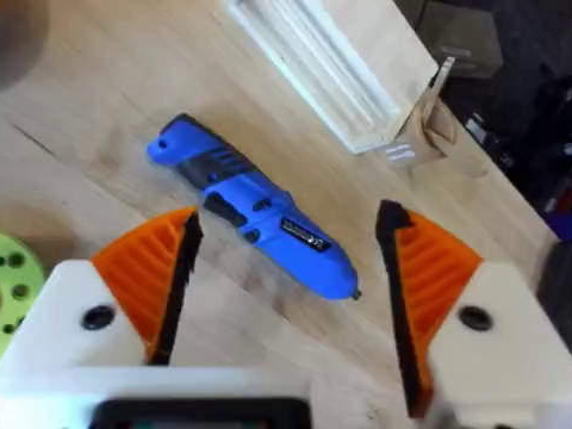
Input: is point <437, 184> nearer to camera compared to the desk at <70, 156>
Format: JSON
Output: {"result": false}
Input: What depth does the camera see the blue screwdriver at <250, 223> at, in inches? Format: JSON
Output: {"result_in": 13.5}
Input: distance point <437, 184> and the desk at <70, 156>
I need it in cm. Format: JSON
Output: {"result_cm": 40.7}
